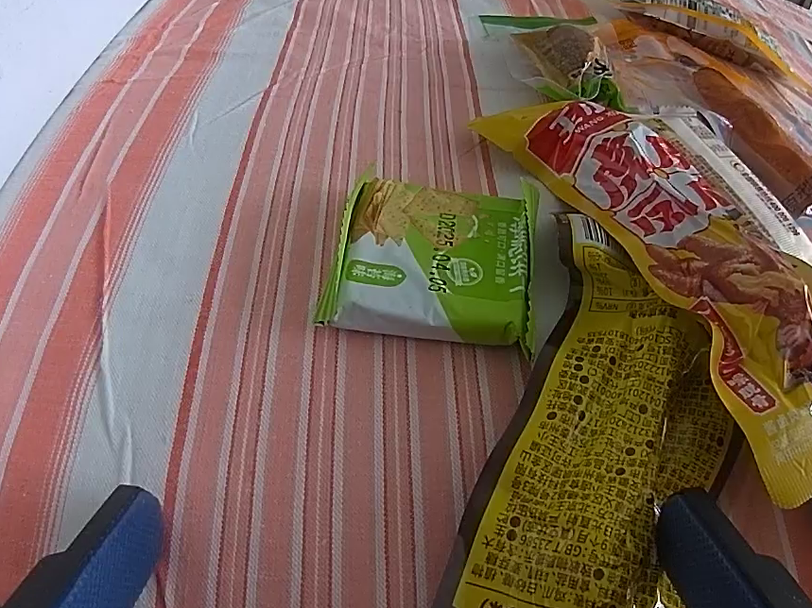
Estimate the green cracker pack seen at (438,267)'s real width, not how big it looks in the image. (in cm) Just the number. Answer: 5.1
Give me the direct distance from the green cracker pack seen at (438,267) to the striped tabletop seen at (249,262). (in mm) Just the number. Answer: 52
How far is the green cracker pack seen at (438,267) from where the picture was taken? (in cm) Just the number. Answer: 14.7
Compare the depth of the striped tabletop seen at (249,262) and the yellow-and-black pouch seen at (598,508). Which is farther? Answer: striped tabletop
